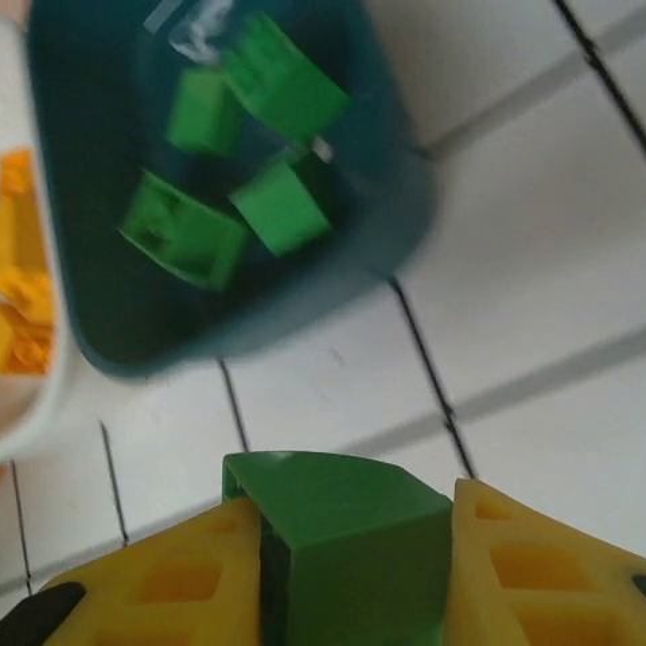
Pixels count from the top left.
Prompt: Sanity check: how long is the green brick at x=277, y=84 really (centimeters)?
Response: 5 cm

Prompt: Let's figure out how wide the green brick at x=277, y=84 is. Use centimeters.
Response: 3 cm

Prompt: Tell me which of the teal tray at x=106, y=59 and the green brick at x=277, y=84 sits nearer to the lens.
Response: The green brick

